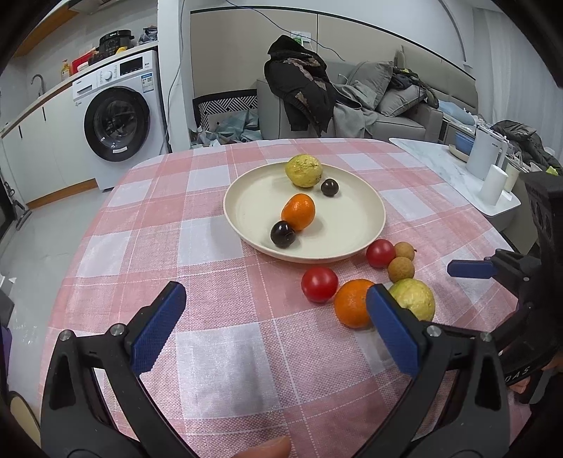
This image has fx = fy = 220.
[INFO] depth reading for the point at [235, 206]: 0.341 m
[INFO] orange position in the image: [352, 306]
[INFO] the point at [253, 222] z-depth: 0.324 m
